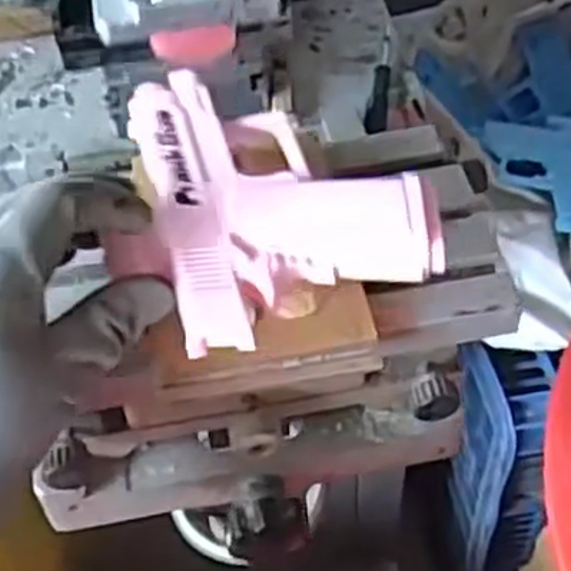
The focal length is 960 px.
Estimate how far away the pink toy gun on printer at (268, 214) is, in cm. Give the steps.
Opposite edges: (180, 69), (255, 348)
Real span ~ 11.8 cm
Span in pixels = sqrt((255 - 180)**2 + (348 - 69)**2) = 289 px
Depth = focal length * real span / span in pixels = 960 * 11.8 / 289 = 39.2 cm
